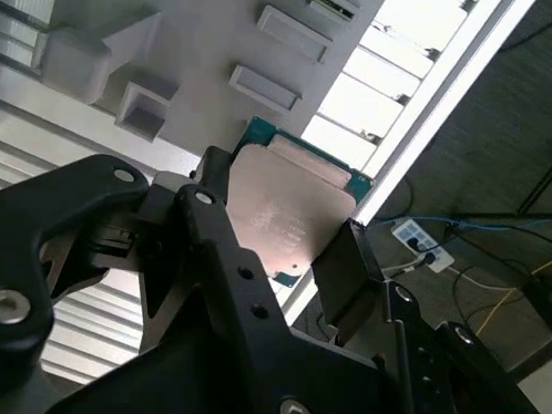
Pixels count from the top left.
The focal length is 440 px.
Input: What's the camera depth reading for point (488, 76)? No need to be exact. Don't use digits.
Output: One hundred eighteen centimetres.
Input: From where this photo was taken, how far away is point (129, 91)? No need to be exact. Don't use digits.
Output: Thirty-two centimetres.
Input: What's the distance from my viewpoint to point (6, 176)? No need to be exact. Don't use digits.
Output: Forty-one centimetres.
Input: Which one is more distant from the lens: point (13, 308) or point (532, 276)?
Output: Point (532, 276).
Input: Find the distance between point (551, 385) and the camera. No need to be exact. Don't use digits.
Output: One hundred sixty-three centimetres.
